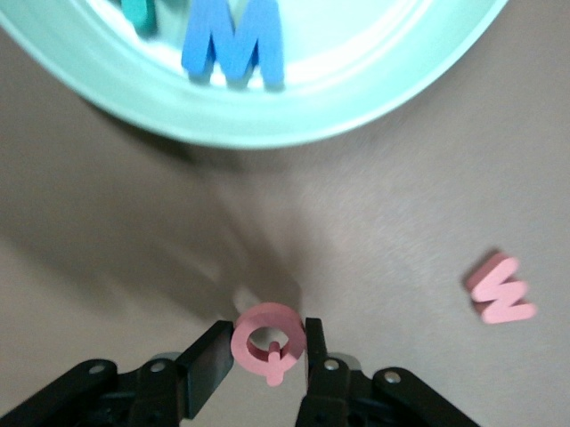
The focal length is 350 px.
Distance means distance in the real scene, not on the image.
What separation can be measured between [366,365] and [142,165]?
14.7 cm

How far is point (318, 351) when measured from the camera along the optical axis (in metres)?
0.128

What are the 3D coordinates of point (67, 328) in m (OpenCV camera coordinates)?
(-0.108, 0.054, 0.167)

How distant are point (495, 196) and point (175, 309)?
15.9 centimetres

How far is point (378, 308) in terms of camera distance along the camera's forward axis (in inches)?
6.73

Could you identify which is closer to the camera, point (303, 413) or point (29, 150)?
point (303, 413)

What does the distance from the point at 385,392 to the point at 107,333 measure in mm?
135

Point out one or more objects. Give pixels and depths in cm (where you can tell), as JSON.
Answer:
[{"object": "teal letter", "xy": [138, 12]}, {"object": "mint green plate", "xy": [268, 133], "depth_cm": 12.4}]

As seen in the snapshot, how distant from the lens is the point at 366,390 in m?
0.110

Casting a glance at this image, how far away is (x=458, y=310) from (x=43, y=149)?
206mm

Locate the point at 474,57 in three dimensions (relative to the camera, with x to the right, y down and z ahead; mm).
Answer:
(77, -66, 142)

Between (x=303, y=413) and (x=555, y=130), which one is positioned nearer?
(x=303, y=413)

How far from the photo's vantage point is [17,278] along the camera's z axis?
0.160 meters

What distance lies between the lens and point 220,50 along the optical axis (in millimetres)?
128

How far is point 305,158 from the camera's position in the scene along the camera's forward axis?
15.0 centimetres

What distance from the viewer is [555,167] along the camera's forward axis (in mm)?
155

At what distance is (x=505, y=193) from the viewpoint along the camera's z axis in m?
0.157
